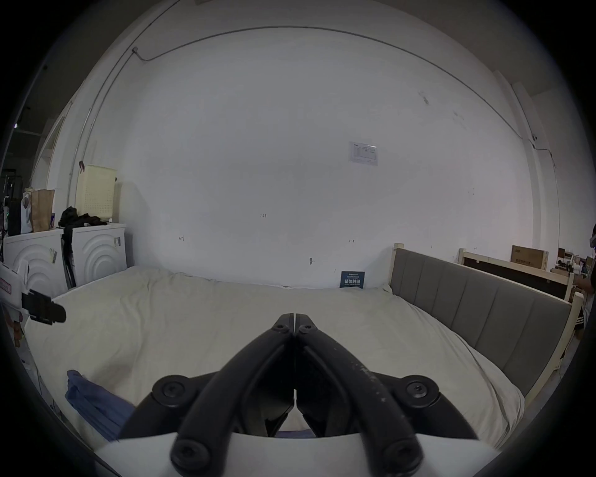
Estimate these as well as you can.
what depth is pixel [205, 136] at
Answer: around 1.073 m
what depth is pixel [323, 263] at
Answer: around 1.172 m
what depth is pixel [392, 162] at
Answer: around 1.122 m
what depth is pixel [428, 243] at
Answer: around 1.181 m
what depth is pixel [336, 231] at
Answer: around 1.158 m
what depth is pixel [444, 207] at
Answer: around 1.158 m
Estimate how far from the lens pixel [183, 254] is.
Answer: around 1.145 m
